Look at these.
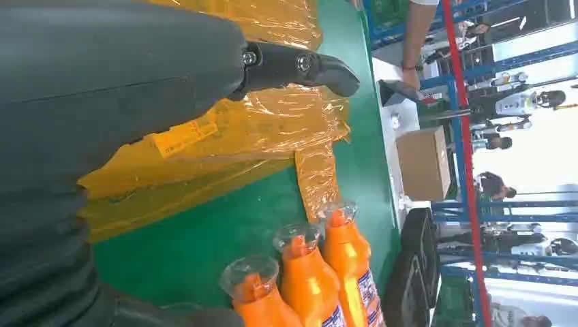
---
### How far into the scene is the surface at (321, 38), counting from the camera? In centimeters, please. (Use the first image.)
56.8 cm

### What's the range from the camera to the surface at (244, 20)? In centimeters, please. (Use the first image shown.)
38.4 cm

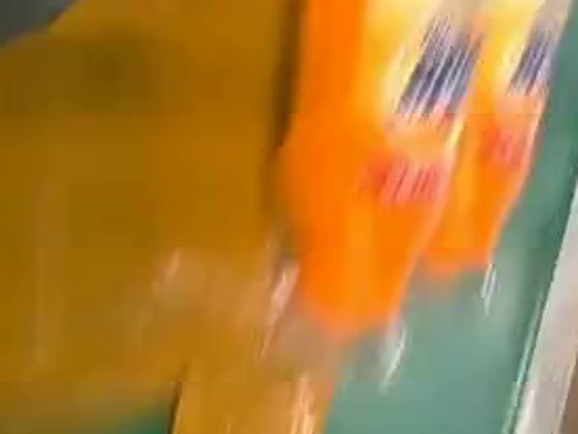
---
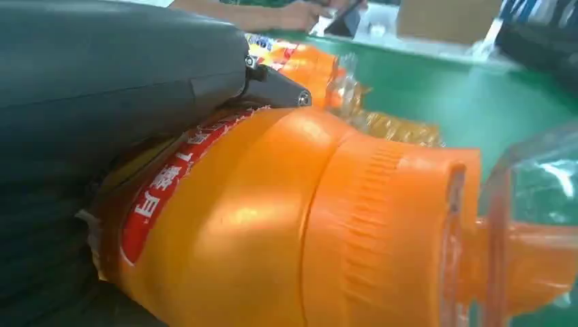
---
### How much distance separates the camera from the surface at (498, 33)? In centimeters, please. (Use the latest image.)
66.5 cm

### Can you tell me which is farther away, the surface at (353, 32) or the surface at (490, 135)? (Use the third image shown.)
The surface at (353, 32)

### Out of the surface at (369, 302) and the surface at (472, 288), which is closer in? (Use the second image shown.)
The surface at (369, 302)

